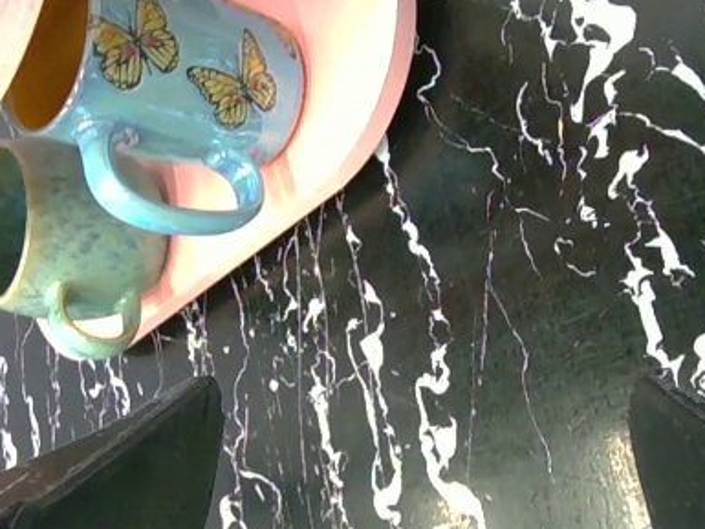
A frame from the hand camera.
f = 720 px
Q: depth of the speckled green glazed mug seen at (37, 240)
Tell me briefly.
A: Roughly 38.6 centimetres from the viewpoint.
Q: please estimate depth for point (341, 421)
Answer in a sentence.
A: The camera is 38.4 centimetres from point (341, 421).
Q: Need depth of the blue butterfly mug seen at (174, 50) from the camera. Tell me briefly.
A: Estimated at 31.3 centimetres.
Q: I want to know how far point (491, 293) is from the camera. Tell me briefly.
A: Estimated at 32.3 centimetres.
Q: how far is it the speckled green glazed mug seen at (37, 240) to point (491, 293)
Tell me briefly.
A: ~23.4 centimetres
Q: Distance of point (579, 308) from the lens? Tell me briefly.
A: Maybe 29.3 centimetres.
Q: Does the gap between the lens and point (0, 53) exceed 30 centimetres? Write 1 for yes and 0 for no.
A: 0
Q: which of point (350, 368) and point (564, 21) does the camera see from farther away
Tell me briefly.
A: Point (350, 368), I'd say.
